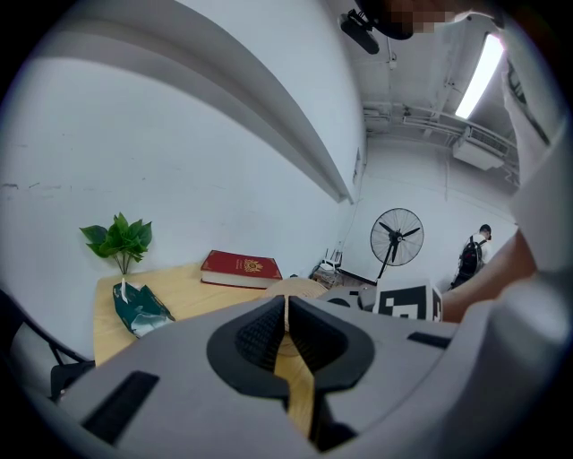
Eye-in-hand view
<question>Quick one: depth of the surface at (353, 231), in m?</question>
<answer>The depth of the surface at (353, 231) is 2.66 m.</answer>
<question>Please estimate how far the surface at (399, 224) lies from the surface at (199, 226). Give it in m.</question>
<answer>The distance separating the surface at (399, 224) and the surface at (199, 226) is roughly 2.18 m.</answer>
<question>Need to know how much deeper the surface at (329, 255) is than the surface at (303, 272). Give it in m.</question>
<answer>From the viewpoint, the surface at (329, 255) is farther than the surface at (303, 272) by approximately 0.72 m.</answer>
